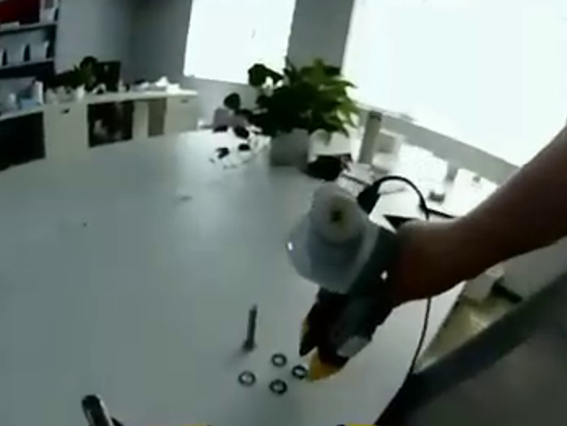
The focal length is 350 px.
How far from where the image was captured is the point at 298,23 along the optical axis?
2.97m

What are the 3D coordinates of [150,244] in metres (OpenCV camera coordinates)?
(-0.221, 0.048, 0.542)

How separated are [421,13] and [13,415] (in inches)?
126.09

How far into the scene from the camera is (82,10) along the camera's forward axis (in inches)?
182.43

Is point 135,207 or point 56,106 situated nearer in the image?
point 135,207

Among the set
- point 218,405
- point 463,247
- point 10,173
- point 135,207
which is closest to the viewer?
point 463,247

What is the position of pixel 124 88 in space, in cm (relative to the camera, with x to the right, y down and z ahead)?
(-194.5, -164.4, 382.8)

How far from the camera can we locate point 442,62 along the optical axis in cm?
240.0

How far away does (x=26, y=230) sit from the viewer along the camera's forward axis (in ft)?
1.73

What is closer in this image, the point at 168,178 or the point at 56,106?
the point at 168,178

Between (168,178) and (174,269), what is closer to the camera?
(174,269)

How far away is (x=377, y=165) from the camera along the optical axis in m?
1.35

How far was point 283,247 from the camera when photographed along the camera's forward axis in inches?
23.64

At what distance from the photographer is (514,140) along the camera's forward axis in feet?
7.07

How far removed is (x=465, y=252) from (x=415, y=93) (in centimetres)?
277.0

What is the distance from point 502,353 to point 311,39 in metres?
3.20

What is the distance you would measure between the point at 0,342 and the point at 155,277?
24.0 centimetres

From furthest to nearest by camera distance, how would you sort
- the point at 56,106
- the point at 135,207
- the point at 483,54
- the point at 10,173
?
the point at 56,106 > the point at 483,54 > the point at 10,173 > the point at 135,207

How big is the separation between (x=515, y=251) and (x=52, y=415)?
435 mm

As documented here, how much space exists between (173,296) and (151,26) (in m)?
6.19

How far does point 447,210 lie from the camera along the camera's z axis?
99.9cm

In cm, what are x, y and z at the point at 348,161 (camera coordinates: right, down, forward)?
(24.2, -19.6, 127.2)

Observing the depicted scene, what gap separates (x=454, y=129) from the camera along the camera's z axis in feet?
8.10
